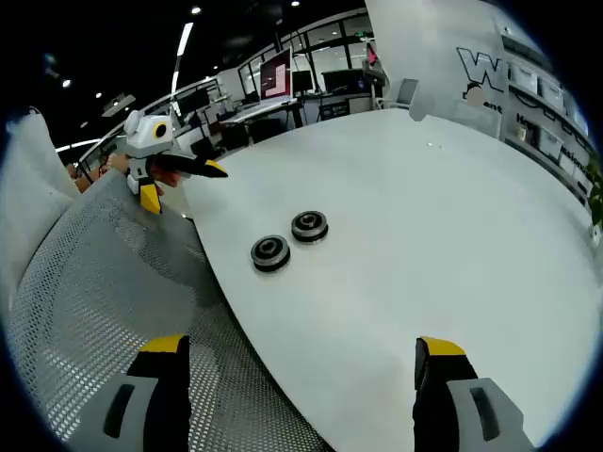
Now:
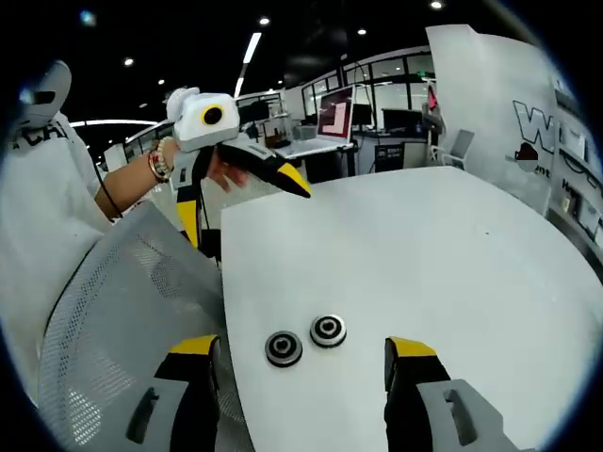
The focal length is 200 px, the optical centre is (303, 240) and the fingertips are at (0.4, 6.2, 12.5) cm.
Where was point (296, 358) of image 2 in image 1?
[284, 257]
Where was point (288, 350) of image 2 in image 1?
[275, 250]
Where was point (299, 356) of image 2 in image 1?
[286, 255]
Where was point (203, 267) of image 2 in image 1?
[173, 224]
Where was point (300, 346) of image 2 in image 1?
[285, 244]
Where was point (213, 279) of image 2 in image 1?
[185, 231]
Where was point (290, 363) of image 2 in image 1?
[279, 260]
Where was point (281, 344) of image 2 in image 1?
[266, 246]
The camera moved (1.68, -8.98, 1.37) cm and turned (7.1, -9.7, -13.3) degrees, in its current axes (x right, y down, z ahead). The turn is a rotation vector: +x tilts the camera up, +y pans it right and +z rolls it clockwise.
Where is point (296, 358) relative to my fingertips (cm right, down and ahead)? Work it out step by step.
Same point in image 1: (284, 257)
Lens distortion: too large to triangulate
Depth by eye ≈ 19.2 cm
Right of the camera ≈ -0.8 cm
Down from the camera ≈ 12.9 cm
Offset = (right, down, depth) - fingertips = (-0.8, 12.9, 19.2) - (0.4, 6.2, 12.5) = (-1.2, 6.7, 6.7) cm
Between the fingers? no
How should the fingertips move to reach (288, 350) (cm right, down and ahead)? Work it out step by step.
Same point in image 1: (275, 250)
Lens distortion: too large to triangulate
Depth by eye ≈ 19.7 cm
Right of the camera ≈ -1.6 cm
Down from the camera ≈ 12.2 cm
Offset = (right, down, depth) - fingertips = (-1.6, 12.2, 19.7) - (0.4, 6.2, 12.5) = (-2.0, 6.0, 7.2) cm
Between the fingers? no
